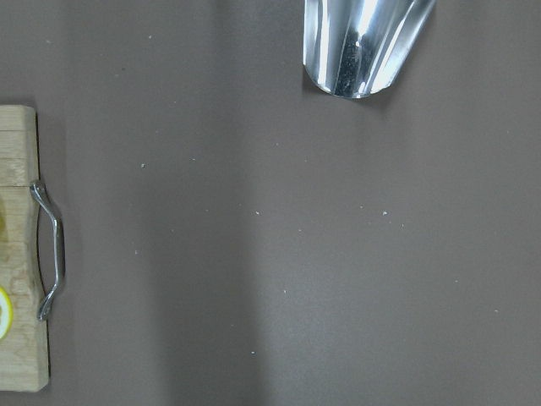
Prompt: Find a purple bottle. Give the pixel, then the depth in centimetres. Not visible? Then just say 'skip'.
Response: skip

